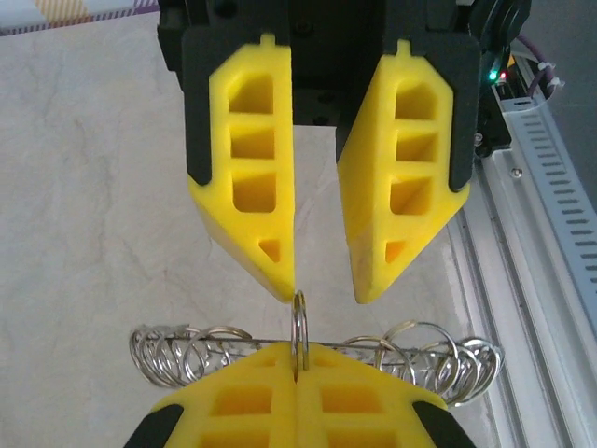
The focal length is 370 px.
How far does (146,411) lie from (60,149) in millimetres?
365

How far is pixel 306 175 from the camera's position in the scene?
39.9 cm

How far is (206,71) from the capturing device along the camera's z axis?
0.280 feet

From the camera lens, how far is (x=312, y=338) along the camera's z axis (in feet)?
1.03

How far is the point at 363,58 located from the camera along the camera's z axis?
0.352 ft

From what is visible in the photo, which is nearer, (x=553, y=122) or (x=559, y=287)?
(x=559, y=287)

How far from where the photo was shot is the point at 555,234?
326 mm

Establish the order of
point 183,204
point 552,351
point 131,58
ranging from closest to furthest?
1. point 552,351
2. point 183,204
3. point 131,58

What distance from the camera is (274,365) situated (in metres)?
0.08

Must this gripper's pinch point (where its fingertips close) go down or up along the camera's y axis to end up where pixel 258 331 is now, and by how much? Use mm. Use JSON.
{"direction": "down", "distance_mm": 60}

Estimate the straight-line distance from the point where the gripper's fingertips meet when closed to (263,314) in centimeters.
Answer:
24.7

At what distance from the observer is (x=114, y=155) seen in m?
0.46

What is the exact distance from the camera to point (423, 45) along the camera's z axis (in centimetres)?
9.0

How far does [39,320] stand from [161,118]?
0.912 ft

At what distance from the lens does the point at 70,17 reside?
0.68m

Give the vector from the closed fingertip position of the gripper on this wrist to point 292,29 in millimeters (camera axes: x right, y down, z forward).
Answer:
(-1, -93, 14)

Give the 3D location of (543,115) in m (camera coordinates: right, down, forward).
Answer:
(0.269, -0.118, 0.389)

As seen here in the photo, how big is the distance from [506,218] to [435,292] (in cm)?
10.2

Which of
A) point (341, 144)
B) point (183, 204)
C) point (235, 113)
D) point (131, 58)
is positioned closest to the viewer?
point (235, 113)

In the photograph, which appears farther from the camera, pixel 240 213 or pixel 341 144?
pixel 341 144

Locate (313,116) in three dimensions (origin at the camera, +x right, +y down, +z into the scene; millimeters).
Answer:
(8, -43, 144)

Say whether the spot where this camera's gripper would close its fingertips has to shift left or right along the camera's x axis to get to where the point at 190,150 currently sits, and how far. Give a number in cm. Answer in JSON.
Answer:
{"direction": "left", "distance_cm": 2.5}

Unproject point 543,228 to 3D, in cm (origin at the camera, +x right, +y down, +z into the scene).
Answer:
(22.8, 0.3, 33.1)

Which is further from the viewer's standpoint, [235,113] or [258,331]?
[258,331]

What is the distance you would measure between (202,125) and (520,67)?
1.546ft

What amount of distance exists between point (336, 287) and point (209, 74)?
0.27m

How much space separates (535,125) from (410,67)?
14.89 inches
